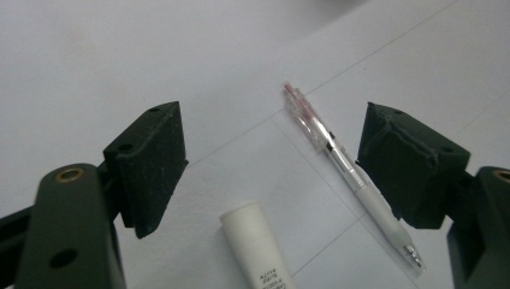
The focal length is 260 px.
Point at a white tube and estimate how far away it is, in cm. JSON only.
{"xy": [248, 233], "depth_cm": 13.7}
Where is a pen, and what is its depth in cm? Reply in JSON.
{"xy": [359, 180], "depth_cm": 17.0}
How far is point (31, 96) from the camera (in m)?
0.198
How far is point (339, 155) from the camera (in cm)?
17.9
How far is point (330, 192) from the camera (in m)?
0.169
